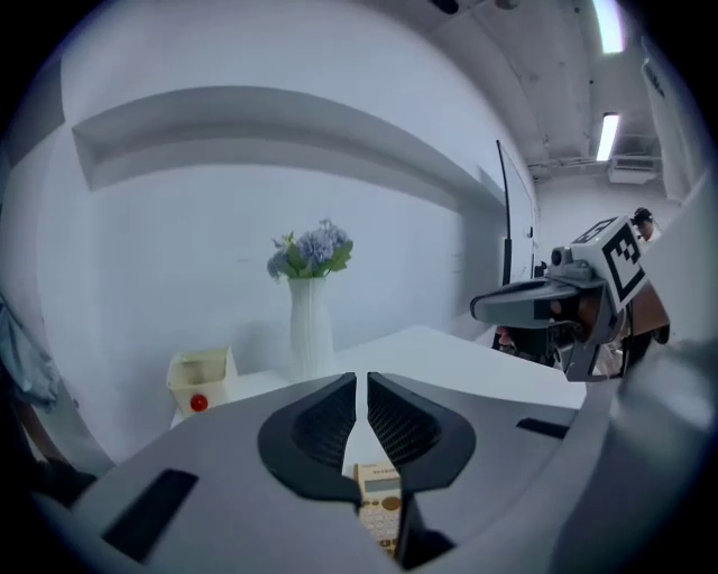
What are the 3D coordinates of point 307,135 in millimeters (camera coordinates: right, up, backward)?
(-175, 521, -451)

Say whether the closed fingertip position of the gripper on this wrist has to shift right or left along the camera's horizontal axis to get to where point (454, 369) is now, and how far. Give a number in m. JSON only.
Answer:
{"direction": "right", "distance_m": 0.238}

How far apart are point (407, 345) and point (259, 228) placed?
22.94 inches

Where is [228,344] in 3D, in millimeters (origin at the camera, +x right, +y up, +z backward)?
(-390, -173, -417)

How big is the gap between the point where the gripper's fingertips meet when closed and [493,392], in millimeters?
365

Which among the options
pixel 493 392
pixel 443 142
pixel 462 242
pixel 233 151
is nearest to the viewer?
pixel 493 392

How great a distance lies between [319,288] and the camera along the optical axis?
31.5 cm

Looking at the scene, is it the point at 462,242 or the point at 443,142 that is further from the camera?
the point at 462,242

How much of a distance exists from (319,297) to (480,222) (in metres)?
1.451

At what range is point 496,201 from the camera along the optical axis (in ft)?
3.263

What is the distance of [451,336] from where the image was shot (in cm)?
56.2

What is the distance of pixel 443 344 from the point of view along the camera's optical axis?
1.673 feet

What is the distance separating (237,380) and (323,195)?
579mm

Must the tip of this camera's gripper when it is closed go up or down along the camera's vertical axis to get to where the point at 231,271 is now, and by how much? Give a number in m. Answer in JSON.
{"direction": "up", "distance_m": 0.096}

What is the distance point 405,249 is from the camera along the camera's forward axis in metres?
0.736

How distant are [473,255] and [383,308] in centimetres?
92.4

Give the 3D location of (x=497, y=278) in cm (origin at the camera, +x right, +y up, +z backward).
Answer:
(147.5, 8.8, -151.2)

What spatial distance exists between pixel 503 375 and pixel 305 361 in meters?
0.468

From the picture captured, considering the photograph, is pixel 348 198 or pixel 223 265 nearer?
pixel 223 265

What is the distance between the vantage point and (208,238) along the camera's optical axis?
36.4 cm

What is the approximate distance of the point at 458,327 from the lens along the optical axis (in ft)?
3.632

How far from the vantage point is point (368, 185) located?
0.601 metres

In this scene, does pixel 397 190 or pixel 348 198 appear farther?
pixel 397 190

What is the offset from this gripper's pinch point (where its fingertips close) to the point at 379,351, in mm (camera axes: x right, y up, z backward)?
(55, -146, -390)

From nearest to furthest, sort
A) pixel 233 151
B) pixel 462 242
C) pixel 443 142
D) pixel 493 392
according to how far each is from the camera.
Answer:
1. pixel 493 392
2. pixel 233 151
3. pixel 443 142
4. pixel 462 242

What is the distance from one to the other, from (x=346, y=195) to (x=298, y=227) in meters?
0.209

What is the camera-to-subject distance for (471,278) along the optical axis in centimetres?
113.0
